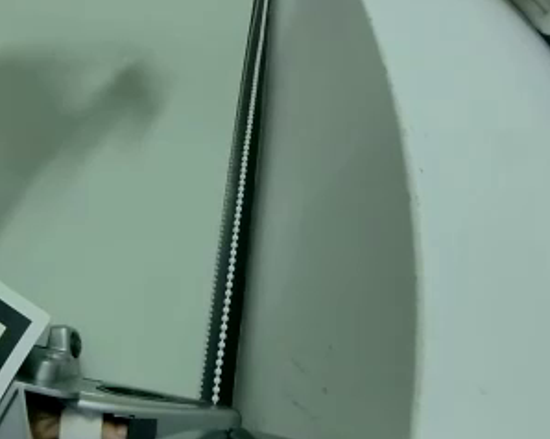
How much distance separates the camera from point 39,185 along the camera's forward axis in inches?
8.21

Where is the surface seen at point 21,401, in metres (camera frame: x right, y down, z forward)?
(-0.108, 0.070, 0.071)

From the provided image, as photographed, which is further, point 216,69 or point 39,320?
point 216,69

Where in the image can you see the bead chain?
(239, 203)

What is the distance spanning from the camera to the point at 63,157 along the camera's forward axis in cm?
22.8

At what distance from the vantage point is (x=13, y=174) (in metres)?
0.20

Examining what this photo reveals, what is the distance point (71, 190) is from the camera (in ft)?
0.71

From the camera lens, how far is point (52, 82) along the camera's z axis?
10.41 inches

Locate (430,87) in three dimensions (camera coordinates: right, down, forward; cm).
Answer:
(5.6, -5.0, 9.8)

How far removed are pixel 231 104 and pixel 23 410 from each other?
33.3 cm

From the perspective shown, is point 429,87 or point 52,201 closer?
point 429,87

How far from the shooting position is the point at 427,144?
3.41 inches

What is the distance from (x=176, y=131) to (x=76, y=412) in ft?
0.86

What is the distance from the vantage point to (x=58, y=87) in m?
0.26

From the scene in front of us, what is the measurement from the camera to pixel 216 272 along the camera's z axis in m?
0.23

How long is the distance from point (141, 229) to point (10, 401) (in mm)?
167

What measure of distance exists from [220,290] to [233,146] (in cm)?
15.1

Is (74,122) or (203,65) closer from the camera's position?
(74,122)
